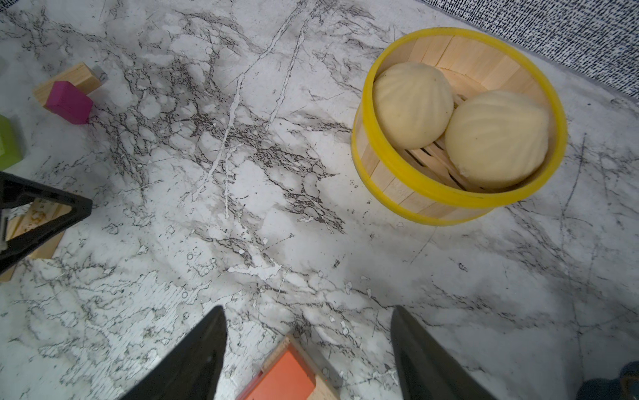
Operator: Compared with the orange block located at (287, 382), which side is the yellow-rimmed steamer basket located at (416, 182) on in the image, left or right?
Robot: right
Operator: Which way, up or down in the image, would the orange block located at (287, 382) have to slide to end up at the yellow-rimmed steamer basket located at (416, 182)?
Robot: up
